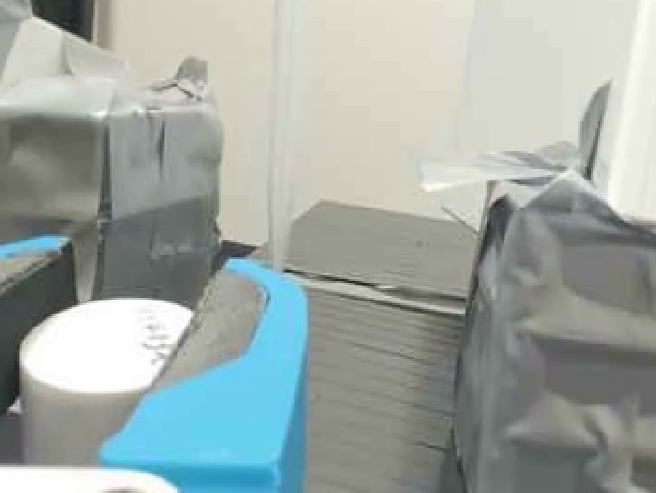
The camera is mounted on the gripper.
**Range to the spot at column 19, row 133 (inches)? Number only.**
12.3

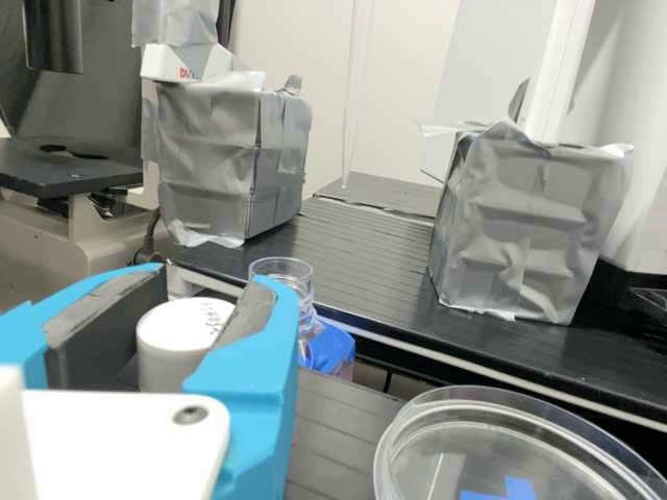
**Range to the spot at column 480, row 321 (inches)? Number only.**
11.4

